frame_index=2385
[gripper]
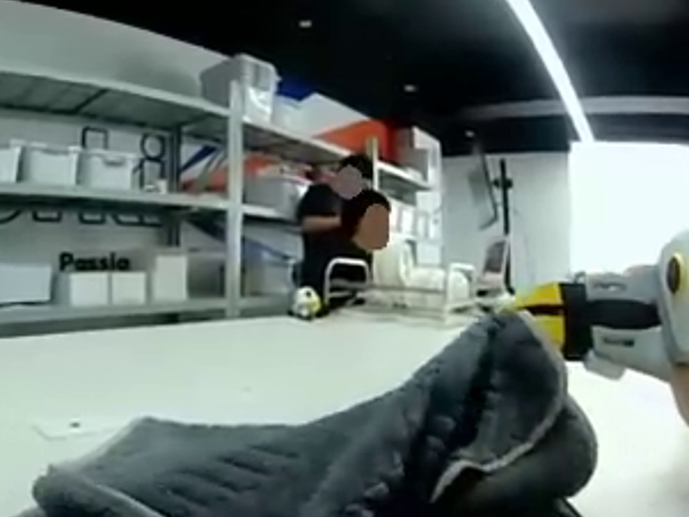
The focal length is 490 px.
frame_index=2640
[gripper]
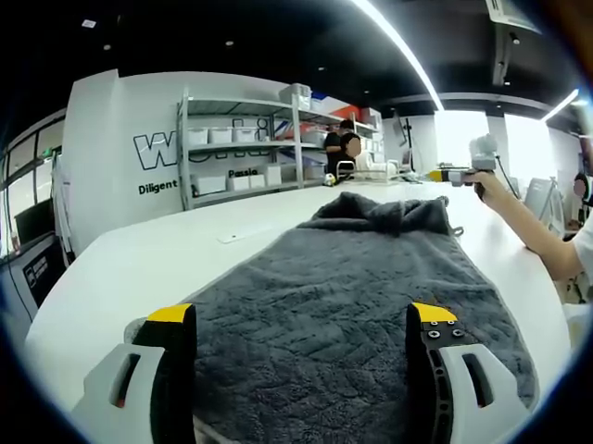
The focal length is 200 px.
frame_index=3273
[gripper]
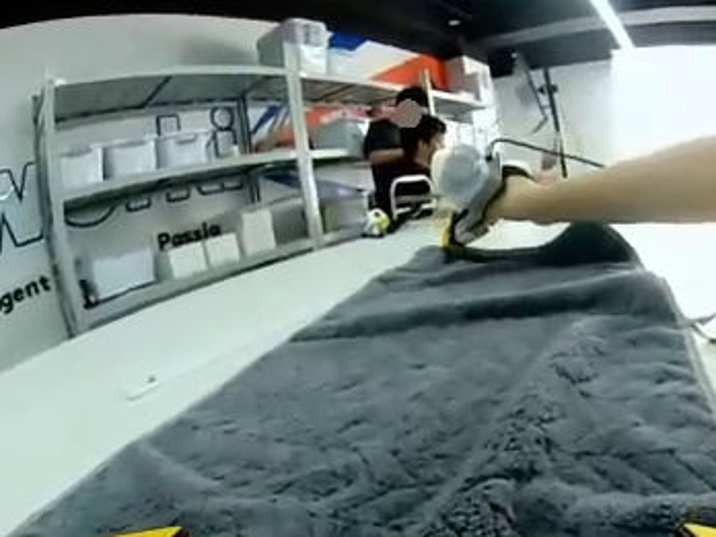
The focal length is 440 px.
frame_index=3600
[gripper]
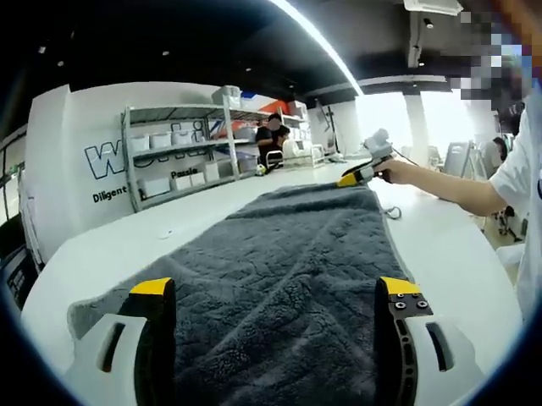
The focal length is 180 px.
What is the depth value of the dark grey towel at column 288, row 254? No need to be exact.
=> 213 millimetres.
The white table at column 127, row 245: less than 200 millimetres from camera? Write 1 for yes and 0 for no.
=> 0
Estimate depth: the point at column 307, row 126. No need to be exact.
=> 5085 millimetres.
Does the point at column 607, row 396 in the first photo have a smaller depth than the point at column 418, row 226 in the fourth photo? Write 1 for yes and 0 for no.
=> 0
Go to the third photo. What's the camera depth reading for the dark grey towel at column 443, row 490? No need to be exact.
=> 142 millimetres.
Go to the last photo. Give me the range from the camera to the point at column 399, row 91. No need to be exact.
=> 4132 millimetres.
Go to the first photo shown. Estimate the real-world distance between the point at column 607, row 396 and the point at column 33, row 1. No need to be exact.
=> 3341 millimetres.
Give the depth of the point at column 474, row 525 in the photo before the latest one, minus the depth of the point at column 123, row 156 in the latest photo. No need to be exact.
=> -1633 millimetres.
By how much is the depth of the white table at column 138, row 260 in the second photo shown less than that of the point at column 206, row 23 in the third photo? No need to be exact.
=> 2530 millimetres.
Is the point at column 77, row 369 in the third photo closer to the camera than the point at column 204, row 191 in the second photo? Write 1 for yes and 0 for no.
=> 1
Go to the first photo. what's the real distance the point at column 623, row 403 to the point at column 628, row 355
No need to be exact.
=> 352 millimetres.
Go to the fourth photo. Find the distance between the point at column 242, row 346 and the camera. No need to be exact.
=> 90 millimetres.
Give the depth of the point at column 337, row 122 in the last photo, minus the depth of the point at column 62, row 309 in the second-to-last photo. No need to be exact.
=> 3892 millimetres.
